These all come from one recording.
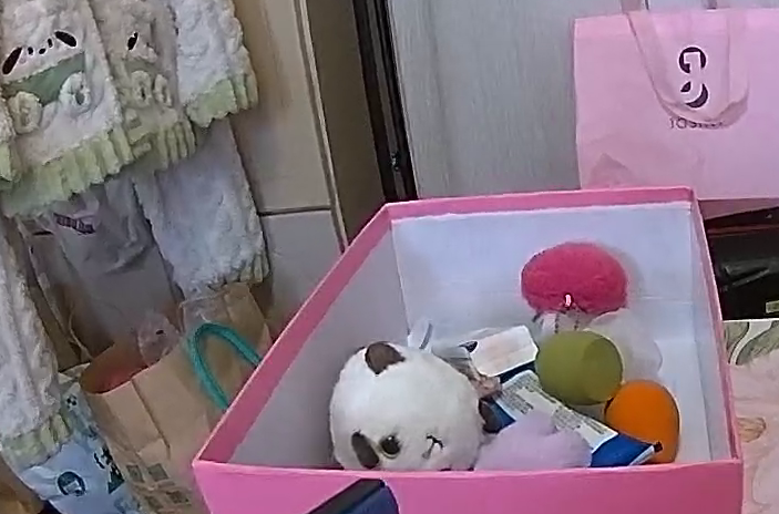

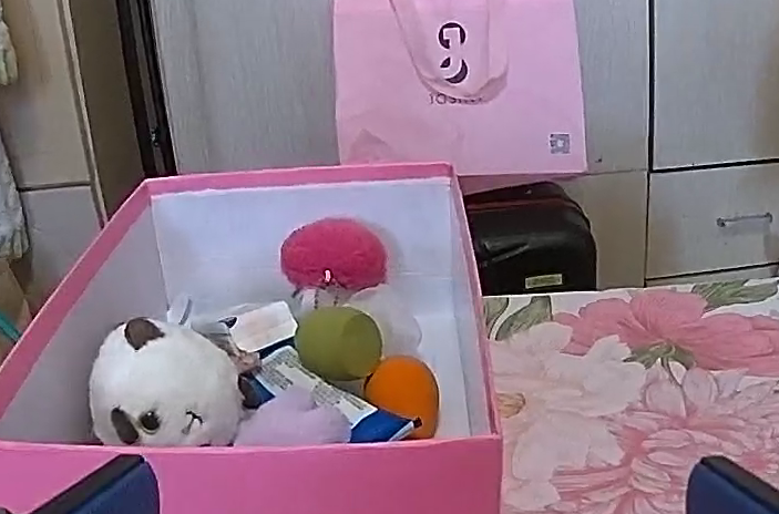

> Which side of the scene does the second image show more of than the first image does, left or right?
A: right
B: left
A: right
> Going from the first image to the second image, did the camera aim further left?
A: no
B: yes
A: no
